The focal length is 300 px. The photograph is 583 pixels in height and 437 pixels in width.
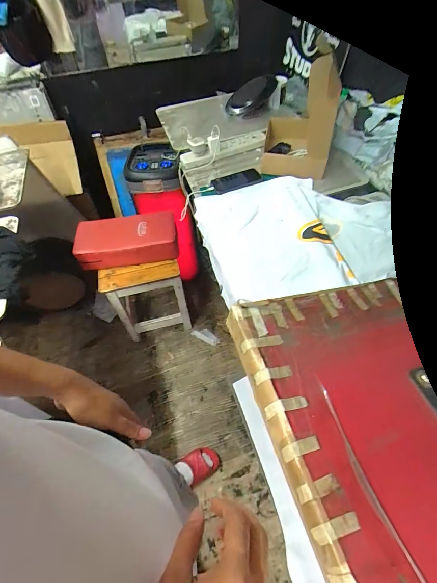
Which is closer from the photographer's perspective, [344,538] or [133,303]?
[344,538]

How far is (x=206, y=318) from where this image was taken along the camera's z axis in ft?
5.342

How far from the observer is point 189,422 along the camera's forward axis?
1.297m

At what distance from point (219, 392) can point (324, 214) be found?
900 millimetres

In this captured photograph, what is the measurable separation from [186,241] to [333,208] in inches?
29.47

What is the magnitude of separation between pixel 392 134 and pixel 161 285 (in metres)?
0.951

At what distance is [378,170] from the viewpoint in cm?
93.1

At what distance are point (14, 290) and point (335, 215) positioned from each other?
91.5 cm

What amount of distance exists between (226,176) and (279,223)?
0.316 meters

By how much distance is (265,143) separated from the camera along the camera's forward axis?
107.9 centimetres

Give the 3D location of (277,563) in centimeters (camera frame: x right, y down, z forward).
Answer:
(20.4, 93.2, 101.3)

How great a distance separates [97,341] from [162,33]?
218.1 centimetres

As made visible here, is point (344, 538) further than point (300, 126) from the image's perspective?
No

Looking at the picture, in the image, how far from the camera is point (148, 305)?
5.414ft

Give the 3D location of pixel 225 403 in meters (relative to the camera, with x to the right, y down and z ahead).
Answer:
(0.033, 0.503, 1.329)

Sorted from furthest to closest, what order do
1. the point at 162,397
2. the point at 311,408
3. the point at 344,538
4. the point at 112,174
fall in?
the point at 112,174
the point at 162,397
the point at 311,408
the point at 344,538

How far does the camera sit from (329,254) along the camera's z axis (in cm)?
76.0

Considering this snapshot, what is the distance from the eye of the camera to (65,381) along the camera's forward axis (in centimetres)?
38.3

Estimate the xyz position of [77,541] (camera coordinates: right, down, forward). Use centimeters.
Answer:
(-9.5, 16.8, 19.9)

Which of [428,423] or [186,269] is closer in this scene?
[428,423]

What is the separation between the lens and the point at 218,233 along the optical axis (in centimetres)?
88.4

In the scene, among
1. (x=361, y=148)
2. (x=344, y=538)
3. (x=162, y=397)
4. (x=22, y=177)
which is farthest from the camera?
(x=162, y=397)

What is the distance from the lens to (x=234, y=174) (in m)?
1.011
